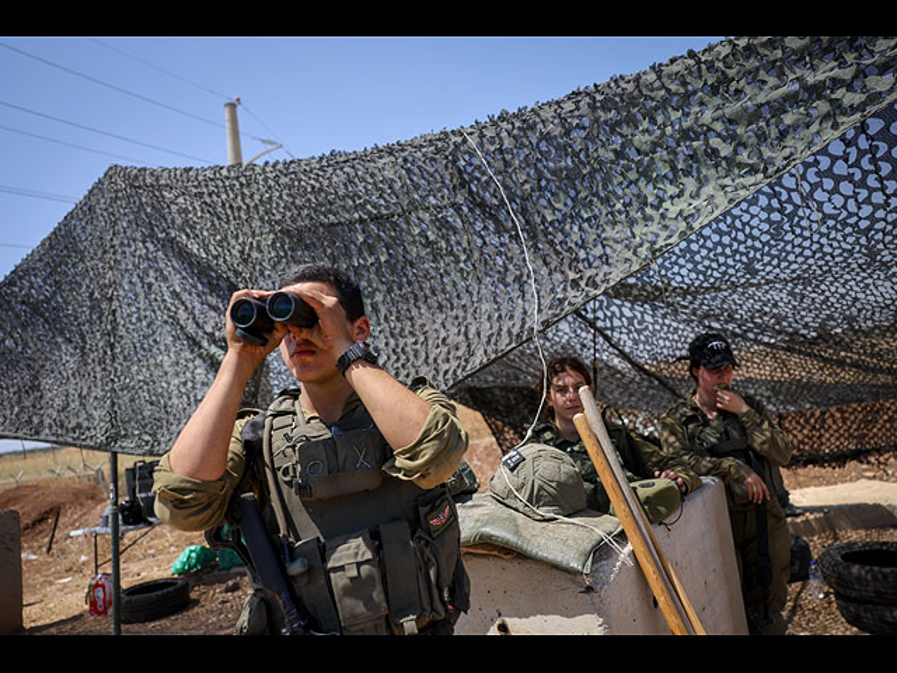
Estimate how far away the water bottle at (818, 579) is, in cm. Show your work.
Opposite edges: (813, 561), (823, 598)
True size ≈ 27.2 cm
Size in pixels = √((823 - 813)² + (598 - 561)²) = 38 px
Focal length ≈ 640 px
Distance from the camera = focal length · true size / size in pixels = 640 · 27.2 / 38 = 458.1 cm
